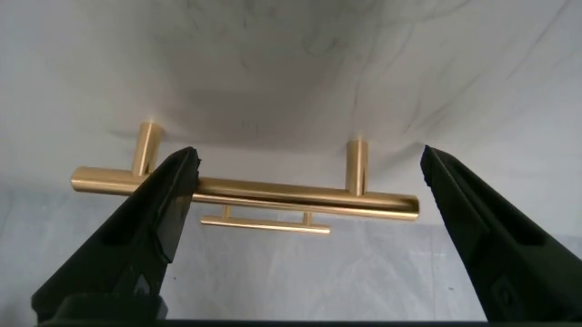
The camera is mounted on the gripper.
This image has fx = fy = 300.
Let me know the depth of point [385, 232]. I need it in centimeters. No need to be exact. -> ~53 centimeters.
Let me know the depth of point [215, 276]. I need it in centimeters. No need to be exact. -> ~51 centimeters.
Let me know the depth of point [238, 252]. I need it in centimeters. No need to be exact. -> ~52 centimeters.
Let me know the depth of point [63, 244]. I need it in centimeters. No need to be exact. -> ~53 centimeters.
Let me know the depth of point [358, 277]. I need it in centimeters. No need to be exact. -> ~50 centimeters.
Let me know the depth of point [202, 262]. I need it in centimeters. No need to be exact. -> ~51 centimeters.
